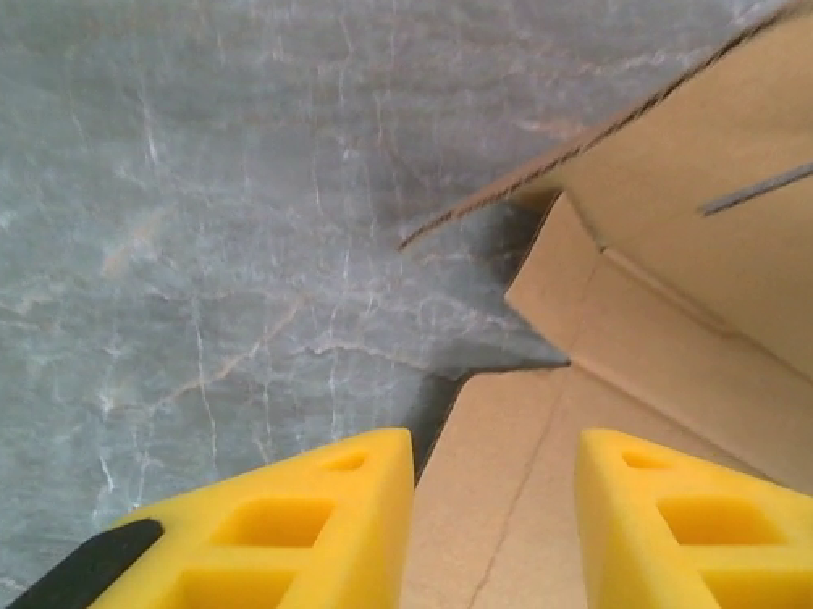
Still short of the cardboard located at (807, 340) after the jaws advance 4 inches straight ahead? Answer: Yes.
Can you confirm the cardboard located at (807, 340) lies to the right of the end effector? Answer: Yes.
